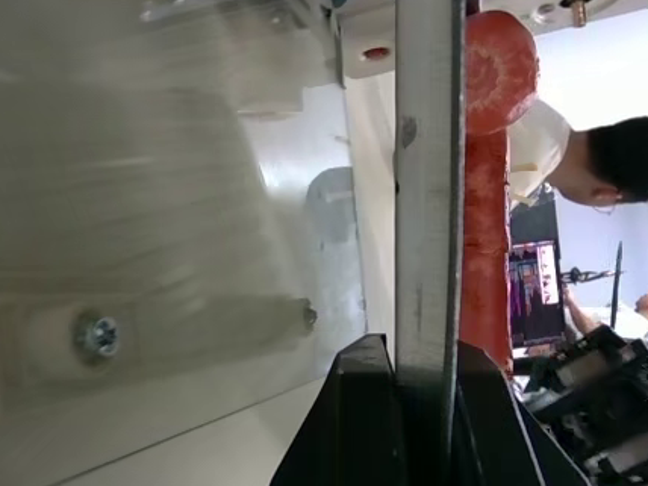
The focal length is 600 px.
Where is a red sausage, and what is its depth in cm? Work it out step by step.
Location: (515, 64)
Endpoints: (501, 11), (503, 127)
Apparent size = √((503 - 501)² + (127 - 11)²) = 116 px
True size ≈ 2.7 cm
Distance = focal length · true size / apparent size = 600 · 2.7 / 116 = 14.0 cm
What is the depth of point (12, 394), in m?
0.095
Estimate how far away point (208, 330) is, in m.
0.147
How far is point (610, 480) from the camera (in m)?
0.221
